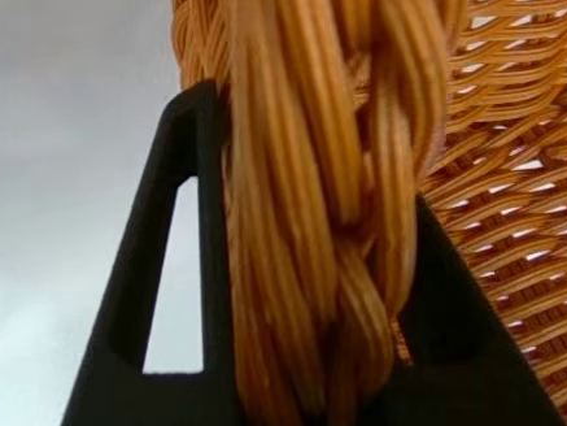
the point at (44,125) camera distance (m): 0.24
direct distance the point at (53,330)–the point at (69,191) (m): 0.06
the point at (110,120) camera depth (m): 0.26
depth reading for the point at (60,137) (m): 0.25
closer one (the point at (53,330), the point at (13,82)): point at (13,82)
